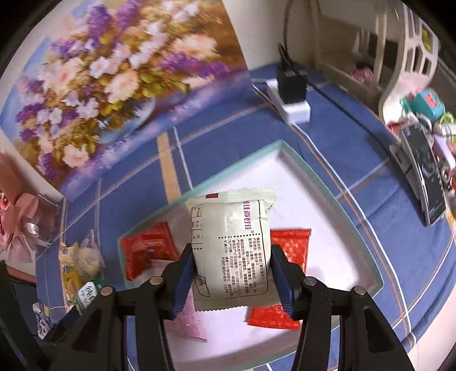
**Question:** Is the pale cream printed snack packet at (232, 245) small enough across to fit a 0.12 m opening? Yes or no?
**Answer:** yes

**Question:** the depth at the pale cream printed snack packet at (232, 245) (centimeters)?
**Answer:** 9.9 cm

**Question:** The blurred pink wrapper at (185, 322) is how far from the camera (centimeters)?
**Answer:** 17.0 cm

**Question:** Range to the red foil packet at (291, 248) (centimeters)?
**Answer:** 18.1 cm

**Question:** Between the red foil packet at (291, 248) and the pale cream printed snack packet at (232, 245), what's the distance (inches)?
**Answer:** 4.3 in

